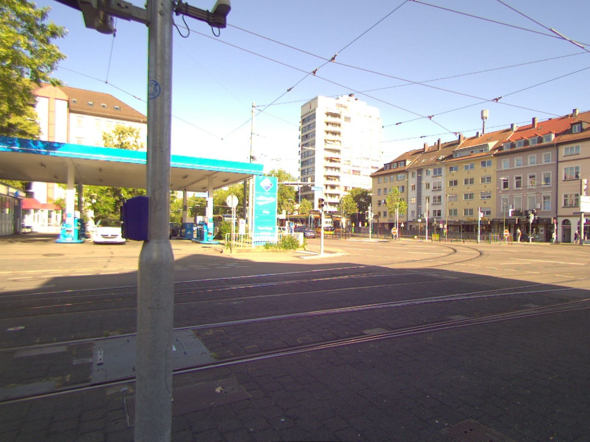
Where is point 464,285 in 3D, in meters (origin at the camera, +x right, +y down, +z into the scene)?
(3.91, 1.43, 8.19)

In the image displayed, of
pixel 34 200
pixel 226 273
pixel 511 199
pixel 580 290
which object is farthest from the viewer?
pixel 511 199

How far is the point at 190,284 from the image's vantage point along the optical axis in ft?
26.6

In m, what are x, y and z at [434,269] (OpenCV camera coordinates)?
(4.46, 1.48, 11.32)

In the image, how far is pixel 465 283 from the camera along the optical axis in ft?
27.7

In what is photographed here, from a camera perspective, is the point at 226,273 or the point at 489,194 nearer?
the point at 226,273

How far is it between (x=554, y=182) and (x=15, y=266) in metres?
63.4

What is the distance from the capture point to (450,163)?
69.8 metres

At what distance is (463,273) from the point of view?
1022cm

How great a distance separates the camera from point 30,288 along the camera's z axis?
7.50 meters

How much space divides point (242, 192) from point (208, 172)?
8.89 metres

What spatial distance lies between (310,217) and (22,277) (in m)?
42.3

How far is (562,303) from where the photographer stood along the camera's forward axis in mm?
6335

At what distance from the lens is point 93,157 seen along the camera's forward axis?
20203mm

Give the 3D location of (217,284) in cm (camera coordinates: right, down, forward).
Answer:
(-171, 136, 818)

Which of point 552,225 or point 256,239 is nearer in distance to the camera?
point 256,239

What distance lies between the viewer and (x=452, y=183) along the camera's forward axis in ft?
228

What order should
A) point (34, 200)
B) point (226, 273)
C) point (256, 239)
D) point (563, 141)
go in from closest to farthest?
point (226, 273) → point (256, 239) → point (34, 200) → point (563, 141)

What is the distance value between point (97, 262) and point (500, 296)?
1310 cm

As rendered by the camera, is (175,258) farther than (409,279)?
Yes

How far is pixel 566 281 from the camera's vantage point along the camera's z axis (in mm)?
8850

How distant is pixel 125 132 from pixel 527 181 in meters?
61.7

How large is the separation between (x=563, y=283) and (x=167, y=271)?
10.5 metres
